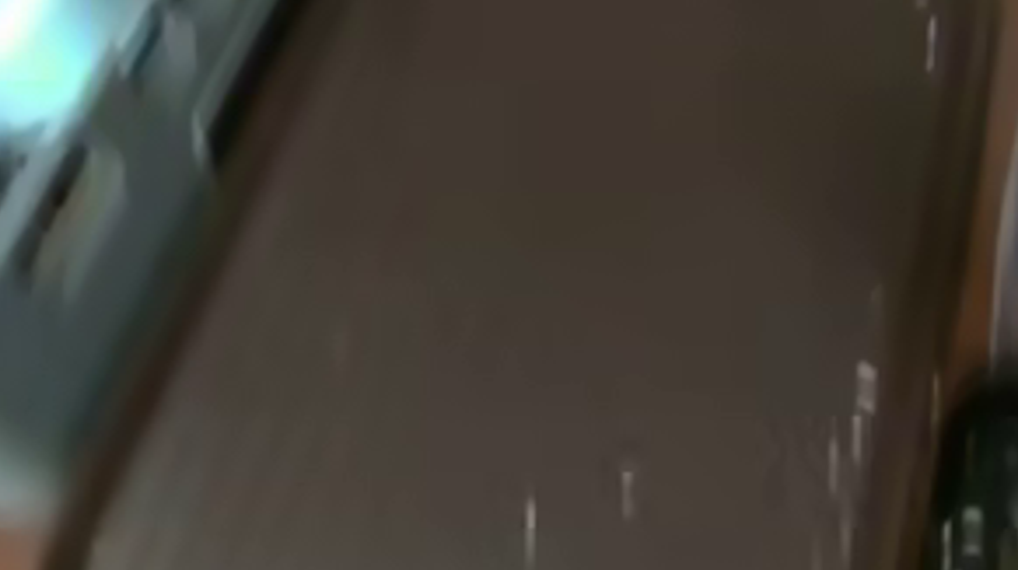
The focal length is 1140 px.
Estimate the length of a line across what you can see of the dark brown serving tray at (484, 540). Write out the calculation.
True size ~ 29.1 cm
Edge pixels: (209, 277), (928, 410)
Size in the image = sqrt((928 - 209)**2 + (410 - 277)**2) = 731 px
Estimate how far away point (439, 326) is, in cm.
46.0
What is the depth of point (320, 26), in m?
0.559
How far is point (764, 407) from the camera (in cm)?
40.9
